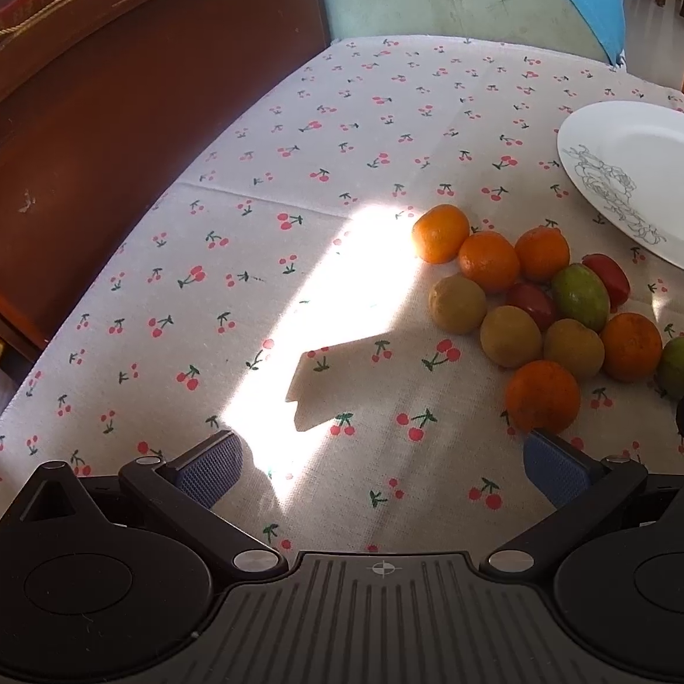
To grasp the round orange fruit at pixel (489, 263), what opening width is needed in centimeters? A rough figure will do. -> 3 centimeters
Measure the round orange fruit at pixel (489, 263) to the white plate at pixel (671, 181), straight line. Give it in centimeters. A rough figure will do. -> 18 centimeters
